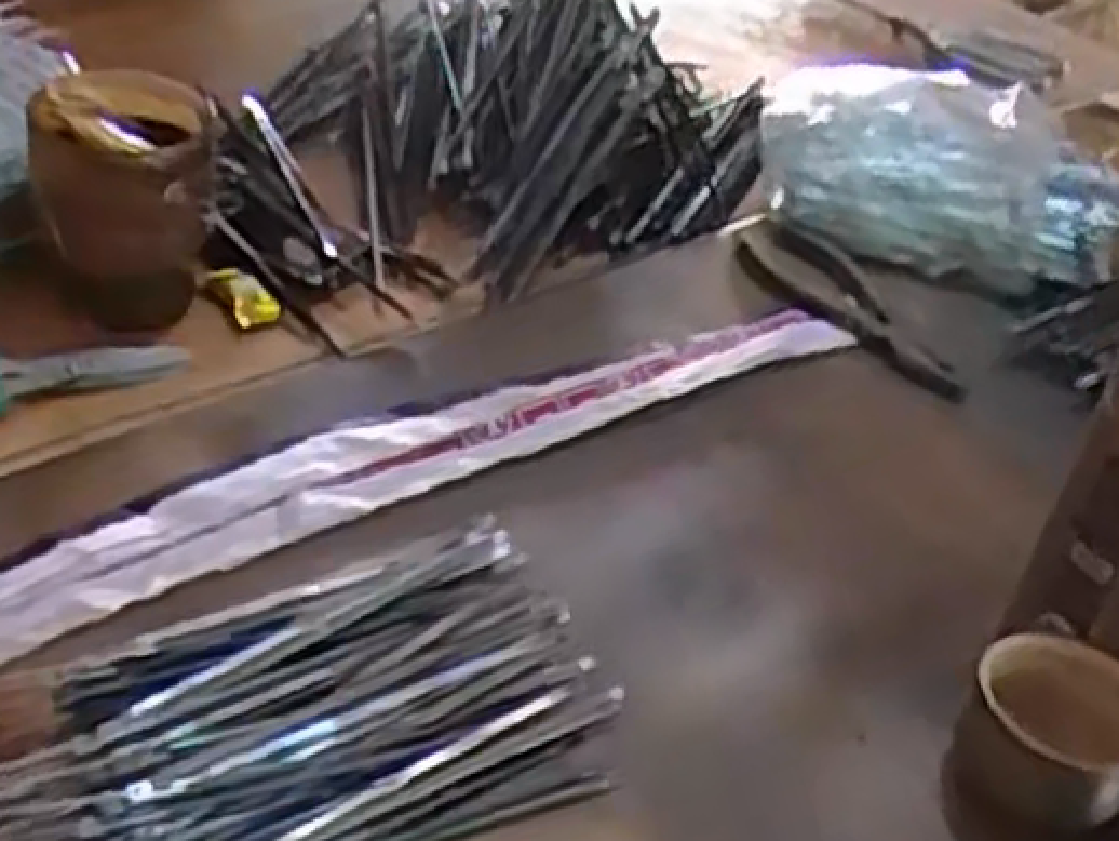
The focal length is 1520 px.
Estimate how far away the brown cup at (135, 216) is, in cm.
74.2
